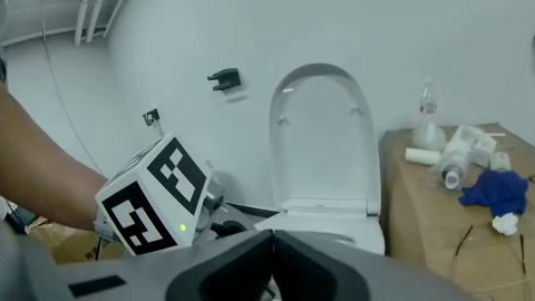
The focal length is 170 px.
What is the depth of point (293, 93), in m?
0.573
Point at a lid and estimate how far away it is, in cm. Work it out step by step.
Pixel: (323, 139)
Opposite edges: (271, 143), (375, 137)
Size in pixels = sqrt((375 - 271)**2 + (143 - 137)**2) = 104 px
Actual size ~ 36.1 cm
Depth = focal length * actual size / size in pixels = 170 * 36.1 / 104 = 59.0 cm
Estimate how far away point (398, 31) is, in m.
0.517
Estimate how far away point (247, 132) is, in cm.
105.1
